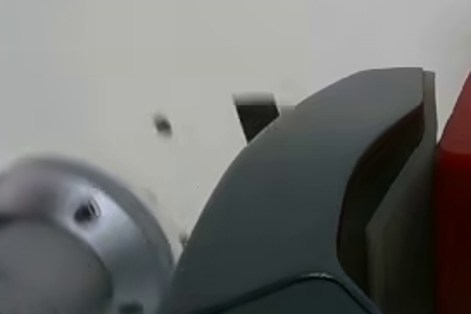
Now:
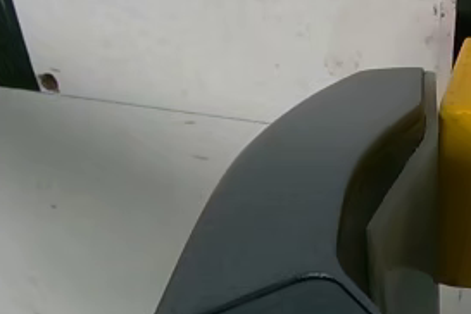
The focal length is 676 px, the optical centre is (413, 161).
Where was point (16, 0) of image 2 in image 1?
hidden
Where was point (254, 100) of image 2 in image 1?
out of view
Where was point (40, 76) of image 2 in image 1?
out of view
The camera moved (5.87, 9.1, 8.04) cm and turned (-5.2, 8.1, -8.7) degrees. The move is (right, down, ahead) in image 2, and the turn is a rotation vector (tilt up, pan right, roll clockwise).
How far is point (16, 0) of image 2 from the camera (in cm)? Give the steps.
Same point in image 1: hidden, so can't triangulate
Depth ≈ 25.2 cm
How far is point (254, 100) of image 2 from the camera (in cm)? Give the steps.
Same point in image 1: out of view, so can't triangulate
Depth ≈ 25.8 cm
